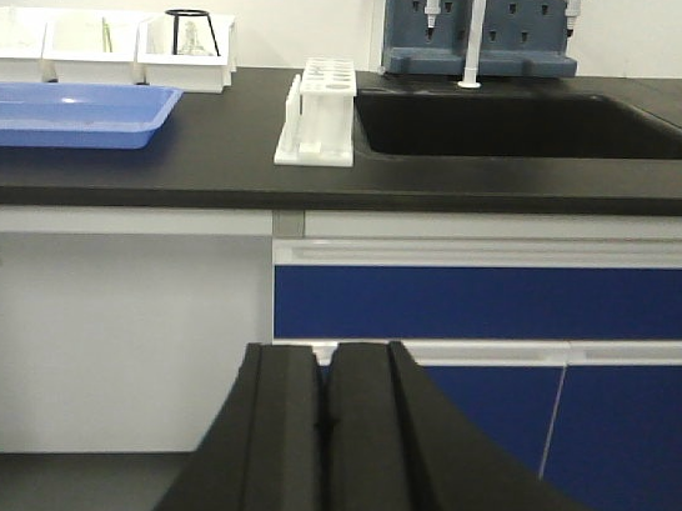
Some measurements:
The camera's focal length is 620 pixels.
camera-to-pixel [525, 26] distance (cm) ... 129
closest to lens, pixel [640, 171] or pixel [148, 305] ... pixel [640, 171]
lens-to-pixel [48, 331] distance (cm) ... 118
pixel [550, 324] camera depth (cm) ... 81
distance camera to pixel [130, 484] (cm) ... 128
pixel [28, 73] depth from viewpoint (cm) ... 107
